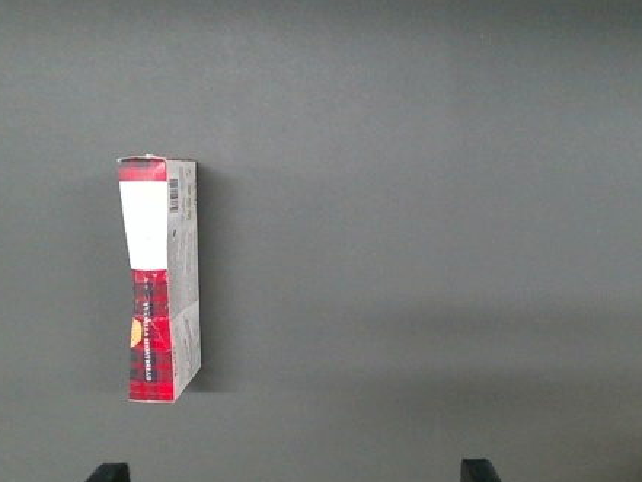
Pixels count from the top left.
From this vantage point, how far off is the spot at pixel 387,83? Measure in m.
It's roughly 0.52 meters from the lens.
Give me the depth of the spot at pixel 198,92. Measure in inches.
The depth is 21 inches.
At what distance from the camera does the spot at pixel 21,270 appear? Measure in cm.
It's roughly 55 centimeters from the lens.
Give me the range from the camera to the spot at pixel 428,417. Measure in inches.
The camera is 22 inches from the spot at pixel 428,417.
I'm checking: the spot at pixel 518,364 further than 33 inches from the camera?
No
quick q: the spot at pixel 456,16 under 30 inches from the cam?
Yes
